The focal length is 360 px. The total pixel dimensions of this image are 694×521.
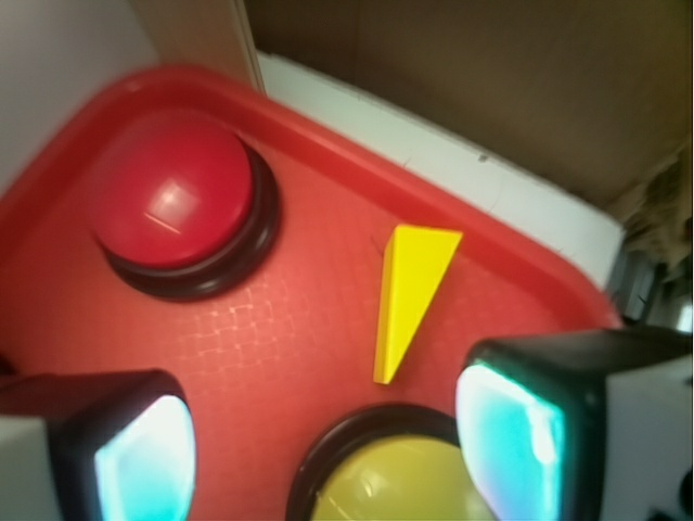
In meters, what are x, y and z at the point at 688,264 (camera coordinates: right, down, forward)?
(0.162, -0.001, 0.145)

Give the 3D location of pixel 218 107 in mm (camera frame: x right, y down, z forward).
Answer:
(-61, -86, 192)

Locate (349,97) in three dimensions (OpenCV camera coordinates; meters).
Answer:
(0.012, -0.097, 0.203)

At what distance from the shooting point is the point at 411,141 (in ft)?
0.633

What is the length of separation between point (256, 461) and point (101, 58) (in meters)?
0.218

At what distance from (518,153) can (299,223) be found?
0.125m

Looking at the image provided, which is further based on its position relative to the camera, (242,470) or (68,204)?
(68,204)

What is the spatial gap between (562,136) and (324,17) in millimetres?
138

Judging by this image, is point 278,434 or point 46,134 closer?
point 278,434

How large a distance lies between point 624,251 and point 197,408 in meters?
0.220

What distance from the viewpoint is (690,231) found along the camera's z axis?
14.6cm

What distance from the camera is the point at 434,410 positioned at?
0.139m

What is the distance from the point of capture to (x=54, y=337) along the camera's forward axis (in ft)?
0.528

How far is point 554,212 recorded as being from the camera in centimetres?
17.9

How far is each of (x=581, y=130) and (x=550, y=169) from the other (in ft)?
0.090

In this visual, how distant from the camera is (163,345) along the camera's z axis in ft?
0.521

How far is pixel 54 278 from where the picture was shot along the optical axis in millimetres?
170

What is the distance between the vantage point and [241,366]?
0.510 feet

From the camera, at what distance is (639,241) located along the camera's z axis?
0.572 feet

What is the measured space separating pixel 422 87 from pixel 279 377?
166 mm

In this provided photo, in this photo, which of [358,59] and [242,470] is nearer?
[242,470]
